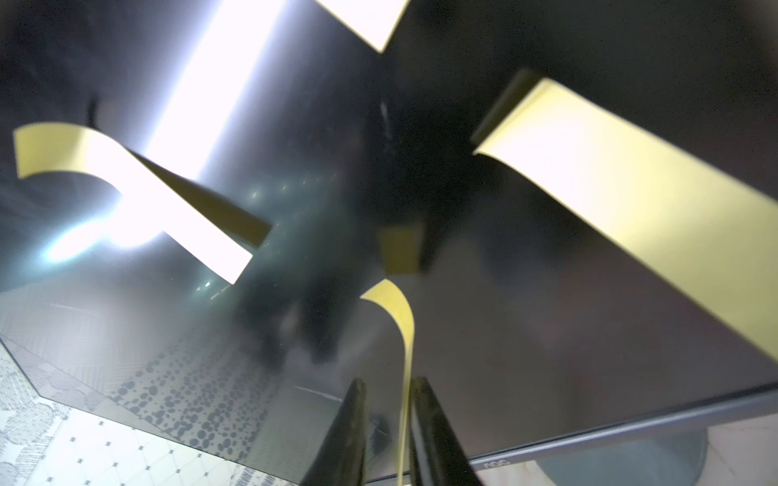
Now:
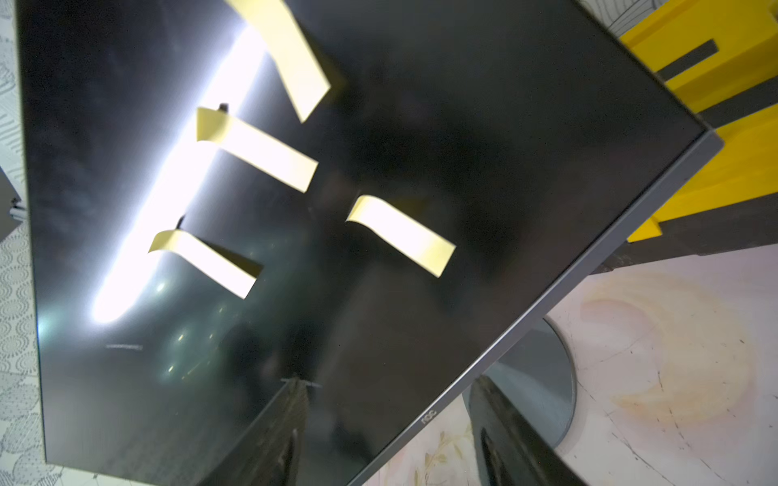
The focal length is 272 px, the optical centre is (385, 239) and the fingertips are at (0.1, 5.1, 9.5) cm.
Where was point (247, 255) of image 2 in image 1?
[239, 200]
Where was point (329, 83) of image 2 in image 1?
out of view
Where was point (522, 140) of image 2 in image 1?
out of view
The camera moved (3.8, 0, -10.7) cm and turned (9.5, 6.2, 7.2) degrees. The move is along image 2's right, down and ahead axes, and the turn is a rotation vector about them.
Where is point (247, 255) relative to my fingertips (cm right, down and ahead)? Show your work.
Match in image 1: (239, 200)
Lens distortion: small
With the camera's turn undone = (239, 200) rotated by (-9.5, -6.2, -7.2) degrees = (198, 266)
Parallax in x = 198 - 247 = -49 px
Pixels from centre = 198 - 385 = -187 px
Depth = (focal length * move right - pixels from centre * move ahead) / parallax = (272 * 3.8 - (-187) * (-10.7)) / (-49) = (1033.6 - 2000.9) / (-49) = -967.3 / (-49) = 19.7 cm
Right of the camera ~ -9.9 cm
Down from the camera ~ 1.0 cm
Offset = (right, down, depth) - fingertips = (-9.9, 1.0, 19.7) - (0.1, 5.1, 9.5) = (-10.0, -4.1, 10.2) cm
If I closed now, would that point be between the fingertips? no
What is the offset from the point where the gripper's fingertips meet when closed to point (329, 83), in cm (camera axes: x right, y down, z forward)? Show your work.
Match in image 1: out of view, so can't triangulate
Depth ~ 14.9 cm
Right of the camera ~ -3.1 cm
Down from the camera ~ -8.0 cm
Offset = (right, down, depth) - fingertips = (-3.1, -8.0, 14.9) - (0.1, 5.1, 9.5) = (-3.2, -13.1, 5.4) cm
If I closed now, would that point be between the fingertips? no
